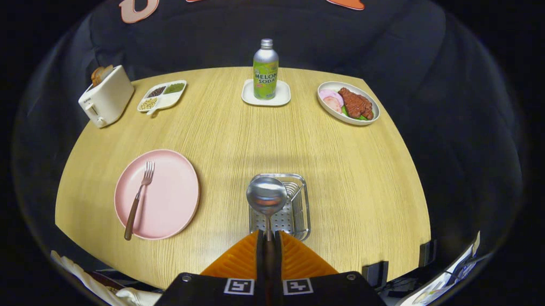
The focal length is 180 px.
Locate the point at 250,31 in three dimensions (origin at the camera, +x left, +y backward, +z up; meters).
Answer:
(0.083, -0.532, 0.553)

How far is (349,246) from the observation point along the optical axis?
248 mm

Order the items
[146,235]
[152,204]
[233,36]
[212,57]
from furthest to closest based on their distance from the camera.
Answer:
[212,57] → [233,36] → [152,204] → [146,235]

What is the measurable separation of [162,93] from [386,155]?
0.693m

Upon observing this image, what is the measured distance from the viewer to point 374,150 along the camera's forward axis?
38.7 centimetres

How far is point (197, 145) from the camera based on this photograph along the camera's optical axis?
0.375m

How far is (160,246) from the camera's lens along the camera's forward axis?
23.0cm

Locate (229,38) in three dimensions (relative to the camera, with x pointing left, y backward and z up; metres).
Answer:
(0.168, -0.556, 0.541)

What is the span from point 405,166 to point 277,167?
1.104 feet

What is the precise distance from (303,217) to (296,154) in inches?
6.03

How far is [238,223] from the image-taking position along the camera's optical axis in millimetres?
277

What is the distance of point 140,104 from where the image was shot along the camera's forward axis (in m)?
0.436

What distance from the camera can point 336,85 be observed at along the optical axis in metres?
0.521

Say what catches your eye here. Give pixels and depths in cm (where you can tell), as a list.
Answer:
- pink plate [174, 197]: 29.0 cm
- wire cutlery holder [297, 214]
- fork [138, 197]: 25.8 cm
- spoon [267, 197]

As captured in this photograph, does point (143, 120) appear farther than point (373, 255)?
Yes

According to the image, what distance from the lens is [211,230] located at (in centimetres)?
26.5

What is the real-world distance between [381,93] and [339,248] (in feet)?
2.823

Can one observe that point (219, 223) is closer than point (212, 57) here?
Yes
